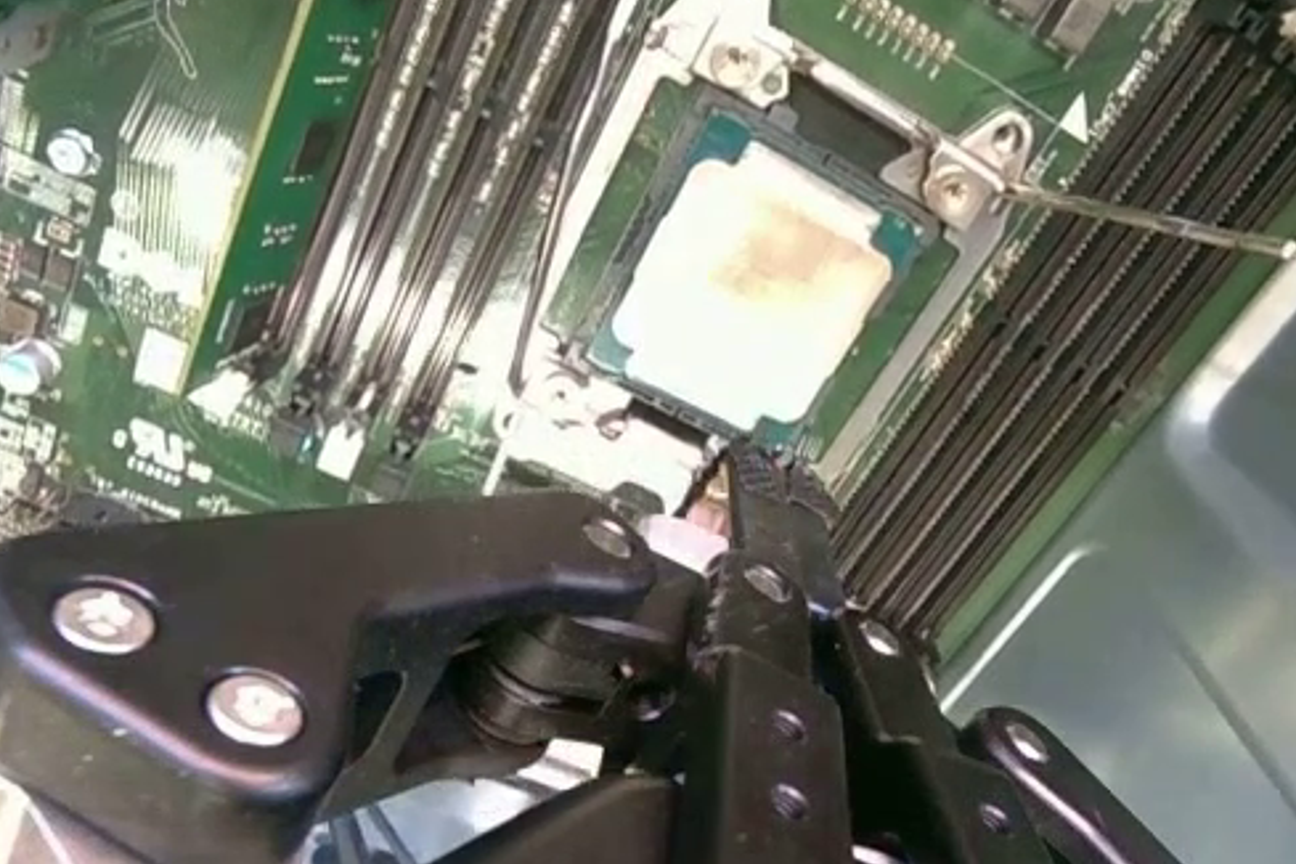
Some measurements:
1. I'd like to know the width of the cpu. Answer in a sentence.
The span of the cpu from edge to edge is 1.7 in.
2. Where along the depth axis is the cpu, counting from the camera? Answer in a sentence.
In this image, the depth of the cpu is roughly 7.8 in.
